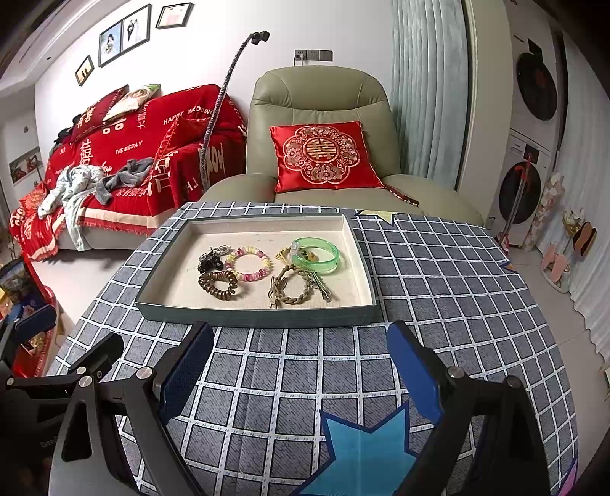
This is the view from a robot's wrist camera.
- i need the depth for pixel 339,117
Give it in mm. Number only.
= 977
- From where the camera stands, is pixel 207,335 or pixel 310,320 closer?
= pixel 207,335
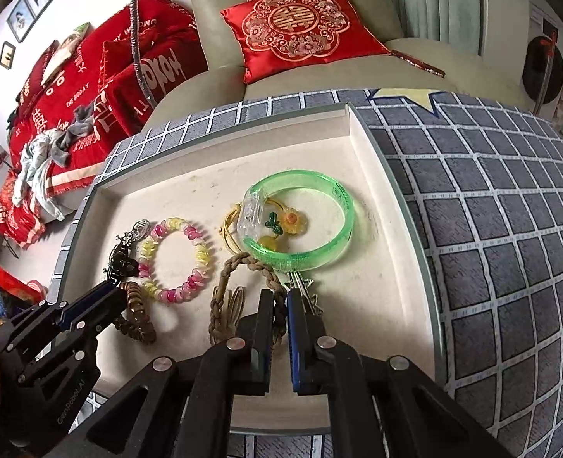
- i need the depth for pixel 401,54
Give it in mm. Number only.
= 436
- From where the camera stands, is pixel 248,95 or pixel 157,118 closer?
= pixel 157,118
